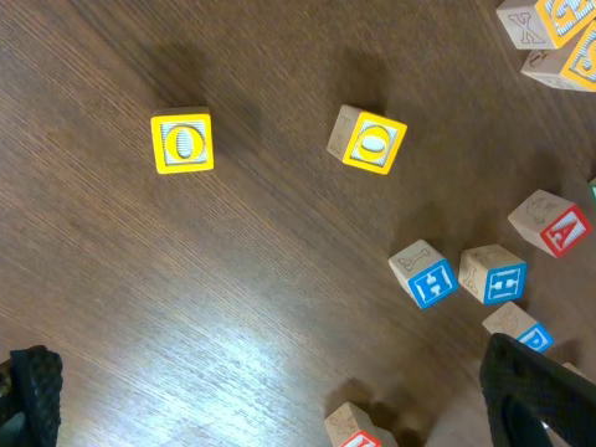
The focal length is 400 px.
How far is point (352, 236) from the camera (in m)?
0.284
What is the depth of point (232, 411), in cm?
33.4
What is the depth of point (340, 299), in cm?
30.5
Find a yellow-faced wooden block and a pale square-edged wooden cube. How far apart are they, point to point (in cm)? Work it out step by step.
Yellow-faced wooden block: pixel (179, 124), depth: about 20.7 cm
Pale square-edged wooden cube: pixel (549, 221), depth: about 27.0 cm
Difference in the image plane: about 24.2 cm
Depth difference = 27.0 - 20.7 = 6.3 cm
Straight-line distance = sqrt(difference in the image plane^2 + depth difference^2) = sqrt(24.2^2 + 6.3^2) = 25.0 cm
